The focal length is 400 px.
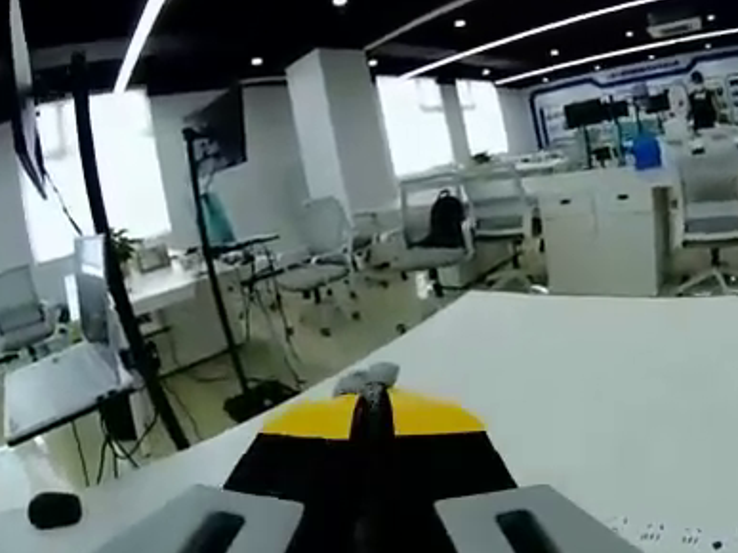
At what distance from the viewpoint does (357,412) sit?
0.329 ft

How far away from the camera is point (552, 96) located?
5.113 metres

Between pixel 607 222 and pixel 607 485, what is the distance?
2279 mm

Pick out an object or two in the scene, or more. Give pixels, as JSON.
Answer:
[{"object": "table", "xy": [721, 416]}]

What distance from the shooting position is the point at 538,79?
5.091 m

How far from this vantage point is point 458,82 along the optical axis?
5111mm

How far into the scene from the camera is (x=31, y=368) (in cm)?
65.0

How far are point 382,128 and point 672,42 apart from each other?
15.638 ft

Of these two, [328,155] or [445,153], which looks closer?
[328,155]

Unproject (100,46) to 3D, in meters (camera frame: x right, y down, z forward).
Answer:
(-2.743, -2.195, 2.896)

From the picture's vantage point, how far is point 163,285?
2.059 m

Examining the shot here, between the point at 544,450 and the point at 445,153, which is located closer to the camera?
the point at 544,450

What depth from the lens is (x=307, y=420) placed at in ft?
0.314

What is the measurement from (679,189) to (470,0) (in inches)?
120.50

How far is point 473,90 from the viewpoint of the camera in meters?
5.279

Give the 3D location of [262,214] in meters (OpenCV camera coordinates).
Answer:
(-1.359, -0.771, 4.970)

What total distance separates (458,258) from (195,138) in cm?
167.7

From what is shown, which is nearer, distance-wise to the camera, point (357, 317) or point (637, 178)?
point (637, 178)
